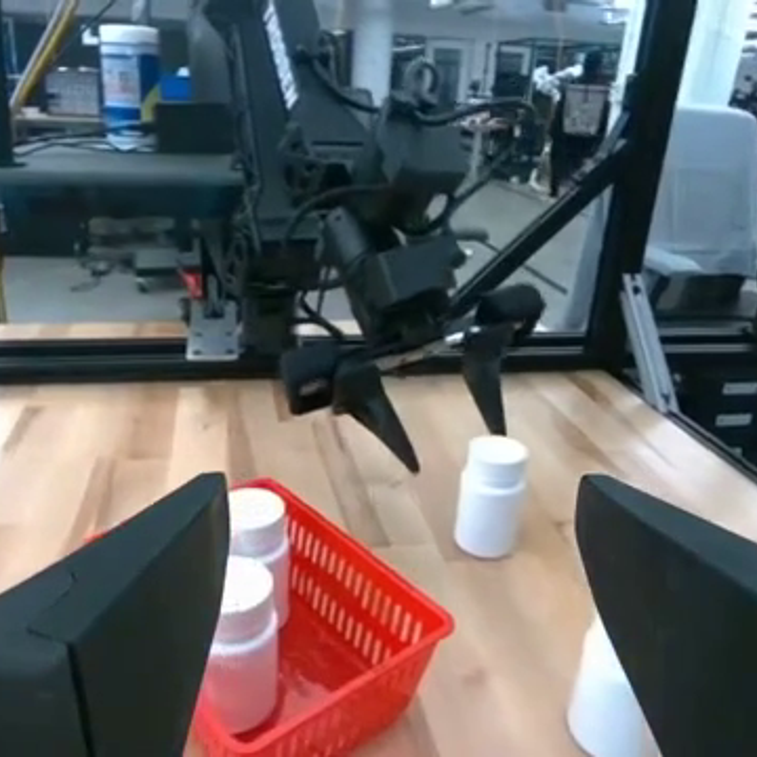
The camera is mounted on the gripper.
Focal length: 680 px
### Suppose a coordinate system puts the cap at (247, 587) at a higher x than the bottle at (490, 505). Toward which image side, right or left, does x increase?
1) left
2) right
1

### Which side of the bottle at (490, 505) is the midpoint between the bottle at (490, 505) and the cap at (247, 587), right or left?
1) right
2) left
2

### A robot ignoring depth compares the image sizes of the cap at (247, 587) and the bottle at (490, 505). Would it underestimate or overestimate the true size of the bottle at (490, 505) relative to the cap at (247, 587)?
1) overestimate
2) underestimate
2

### A list sorted from nearest to farthest from the camera puts the bottle at (490, 505) before the cap at (247, 587). Is that order wrong or correct?
1) wrong
2) correct
1

